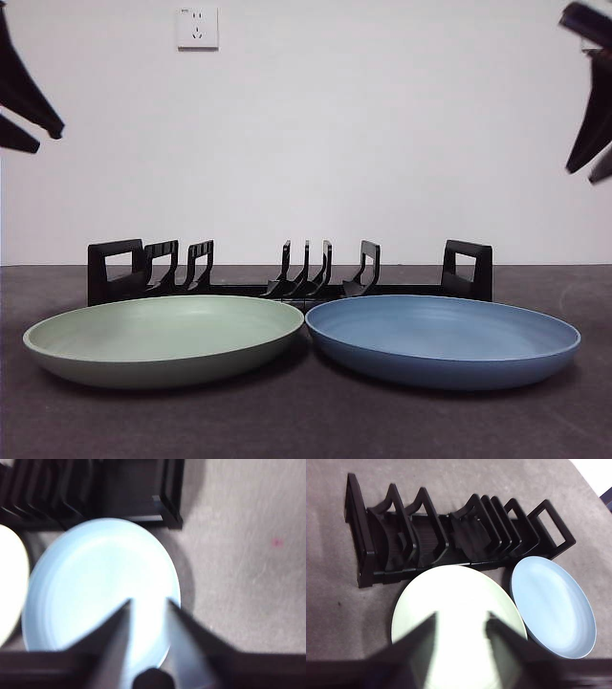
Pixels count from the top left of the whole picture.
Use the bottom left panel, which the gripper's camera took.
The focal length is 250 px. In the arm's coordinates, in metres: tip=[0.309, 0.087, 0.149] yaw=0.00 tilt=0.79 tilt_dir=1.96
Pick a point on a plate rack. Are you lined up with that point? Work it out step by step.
Plate rack: at (78, 484)
Going straight down, the gripper lands at: (196, 624)
Error right in the picture ~ -0.121 m
Error up in the picture ~ 0.159 m
Picture right, in the arm's axes = (cos(yaw), sin(yaw)) = (cos(0.00), sin(0.00)) = (1.000, 0.000)
Picture up, in the arm's axes = (-sin(yaw), cos(yaw)) = (0.000, 1.000)
Move = error right * picture right + error up * picture up = -0.121 * (1.000, 0.000) + 0.159 * (0.000, 1.000) = (-0.121, 0.159) m
Target = tip + move = (0.309, 0.087) + (-0.121, 0.159) = (0.188, 0.246) m
Distance to move = sqrt((-0.121)**2 + 0.159**2) = 0.200 m
Lined up (within 0.02 m)? 0.200 >= 0.02, so no
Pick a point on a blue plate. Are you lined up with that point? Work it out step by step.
Blue plate: at (101, 590)
Going straight down, the gripper lands at: (196, 624)
Error right in the picture ~ -0.112 m
Error up in the picture ~ 0.041 m
Picture right, in the arm's axes = (cos(yaw), sin(yaw)) = (cos(0.00), sin(0.00)) = (1.000, 0.000)
Picture up, in the arm's axes = (-sin(yaw), cos(yaw)) = (0.000, 1.000)
Move = error right * picture right + error up * picture up = -0.112 * (1.000, 0.000) + 0.041 * (0.000, 1.000) = (-0.112, 0.041) m
Target = tip + move = (0.309, 0.087) + (-0.112, 0.041) = (0.197, 0.128) m
Distance to move = sqrt((-0.112)**2 + 0.041**2) = 0.119 m
Lined up (within 0.02 m)? 0.119 >= 0.02, so no
